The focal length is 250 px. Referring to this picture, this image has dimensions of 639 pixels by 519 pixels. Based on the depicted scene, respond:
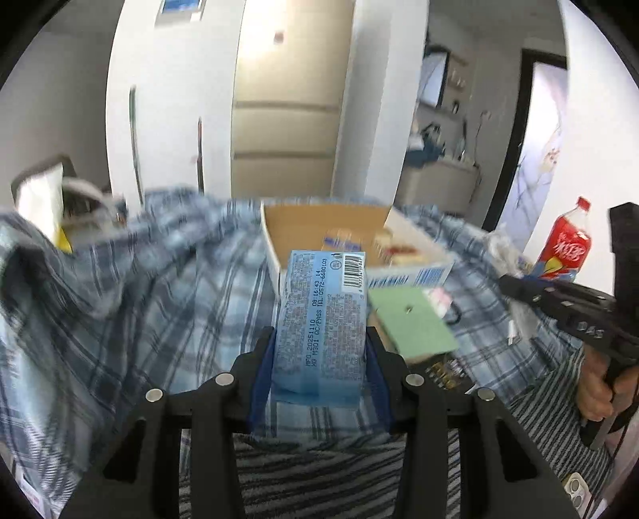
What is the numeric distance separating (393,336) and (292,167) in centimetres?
110.5

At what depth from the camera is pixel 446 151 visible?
1.853 m

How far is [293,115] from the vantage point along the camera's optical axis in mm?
978

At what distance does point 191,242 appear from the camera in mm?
295

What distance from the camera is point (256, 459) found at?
0.328ft

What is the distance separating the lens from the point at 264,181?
3.728 feet

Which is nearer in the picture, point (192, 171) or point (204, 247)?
point (204, 247)

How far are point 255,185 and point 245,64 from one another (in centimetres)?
61.1

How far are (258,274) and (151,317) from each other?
14.0 centimetres

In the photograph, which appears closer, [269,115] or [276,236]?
[276,236]

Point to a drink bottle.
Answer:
(564, 243)

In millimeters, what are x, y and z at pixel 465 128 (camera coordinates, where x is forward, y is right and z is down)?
(1733, 1382, -1330)

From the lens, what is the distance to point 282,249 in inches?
13.57

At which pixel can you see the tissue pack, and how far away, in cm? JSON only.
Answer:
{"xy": [321, 319], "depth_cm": 11.0}

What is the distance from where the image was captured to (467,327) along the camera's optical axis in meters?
0.260

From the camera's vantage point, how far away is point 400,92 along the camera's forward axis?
3.578ft

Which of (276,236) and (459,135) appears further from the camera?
(459,135)

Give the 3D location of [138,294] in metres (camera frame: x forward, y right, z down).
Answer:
(0.209, -0.192, 0.027)

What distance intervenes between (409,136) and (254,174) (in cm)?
98.7
